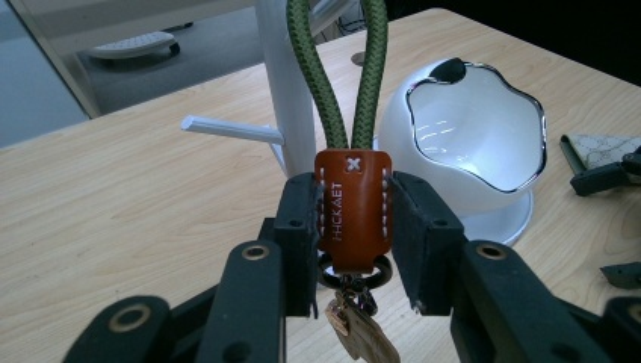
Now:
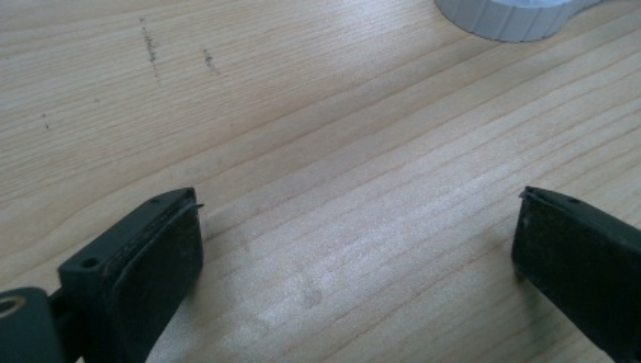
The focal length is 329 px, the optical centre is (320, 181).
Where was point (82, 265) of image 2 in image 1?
on the gripper
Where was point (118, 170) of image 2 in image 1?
out of view
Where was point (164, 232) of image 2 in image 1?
on the gripper
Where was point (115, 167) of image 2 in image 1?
out of view
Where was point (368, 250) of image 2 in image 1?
out of view
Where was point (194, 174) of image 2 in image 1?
out of view
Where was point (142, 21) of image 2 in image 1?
[116, 291]
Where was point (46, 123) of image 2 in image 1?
out of view
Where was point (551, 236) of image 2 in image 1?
on the gripper
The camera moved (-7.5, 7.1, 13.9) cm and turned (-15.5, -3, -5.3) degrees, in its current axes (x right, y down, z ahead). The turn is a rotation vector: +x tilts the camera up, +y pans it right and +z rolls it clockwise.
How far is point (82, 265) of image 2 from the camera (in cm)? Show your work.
Match in image 1: it moves with the camera, so can't triangulate
Depth by eye ≈ 5.4 cm
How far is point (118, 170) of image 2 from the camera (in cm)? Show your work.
Match in image 1: out of view, so can't triangulate
Depth by eye ≈ 11.2 cm
